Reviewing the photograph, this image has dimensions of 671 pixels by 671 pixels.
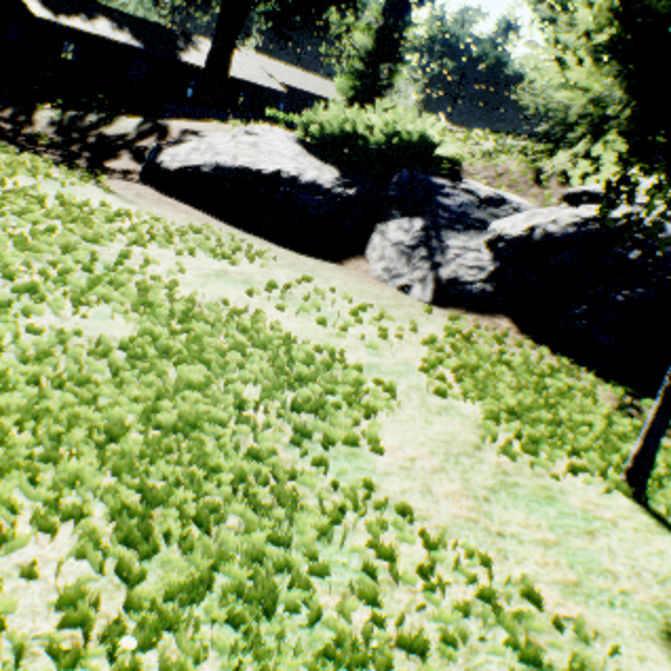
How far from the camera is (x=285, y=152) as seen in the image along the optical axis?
401 inches

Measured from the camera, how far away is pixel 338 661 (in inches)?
103

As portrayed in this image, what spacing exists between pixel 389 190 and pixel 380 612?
7311 millimetres

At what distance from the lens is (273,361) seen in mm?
4942

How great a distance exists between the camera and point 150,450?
3.32 metres

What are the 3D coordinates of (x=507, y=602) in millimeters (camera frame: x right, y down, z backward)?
(736, 1127, -3279)

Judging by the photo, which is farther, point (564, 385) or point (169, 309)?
point (564, 385)

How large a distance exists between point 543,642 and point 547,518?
43.8 inches

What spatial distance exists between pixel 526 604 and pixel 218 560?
1.43 meters

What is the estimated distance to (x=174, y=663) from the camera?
2.37 meters

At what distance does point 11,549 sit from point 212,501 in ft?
2.84

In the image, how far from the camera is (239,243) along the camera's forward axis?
823 cm

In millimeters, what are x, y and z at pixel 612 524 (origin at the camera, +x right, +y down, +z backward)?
(1609, 1057, -4355)

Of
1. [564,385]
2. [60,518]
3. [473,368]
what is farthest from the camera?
[564,385]

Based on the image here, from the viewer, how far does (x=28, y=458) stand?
3051 mm

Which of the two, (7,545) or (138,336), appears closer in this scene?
(7,545)

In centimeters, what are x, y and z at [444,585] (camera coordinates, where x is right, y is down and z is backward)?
(45, 103, -316)

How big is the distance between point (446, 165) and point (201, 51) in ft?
145

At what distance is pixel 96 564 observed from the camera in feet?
8.52

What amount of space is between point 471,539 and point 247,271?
4.21 m

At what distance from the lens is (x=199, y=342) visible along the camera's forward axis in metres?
4.78

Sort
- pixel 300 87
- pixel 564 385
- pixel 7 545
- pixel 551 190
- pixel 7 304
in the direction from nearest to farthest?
pixel 7 545 < pixel 7 304 < pixel 564 385 < pixel 551 190 < pixel 300 87

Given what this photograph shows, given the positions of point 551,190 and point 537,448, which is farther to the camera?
point 551,190
